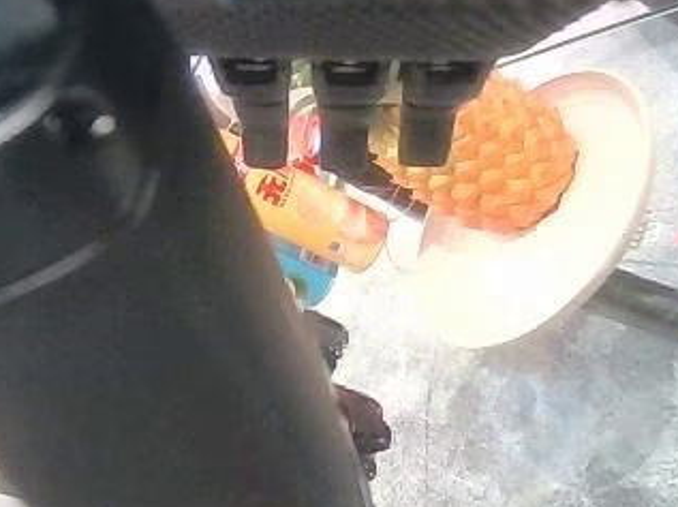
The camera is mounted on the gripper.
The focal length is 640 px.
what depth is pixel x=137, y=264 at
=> 0.071 metres
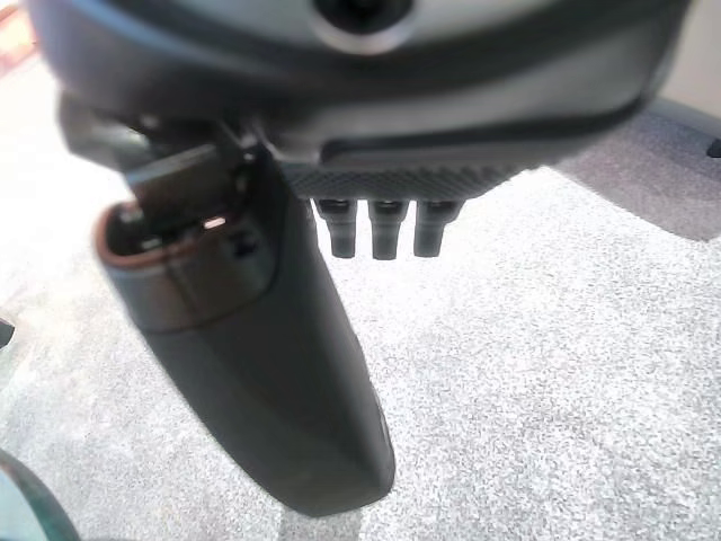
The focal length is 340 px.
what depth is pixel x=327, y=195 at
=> 0.076 metres
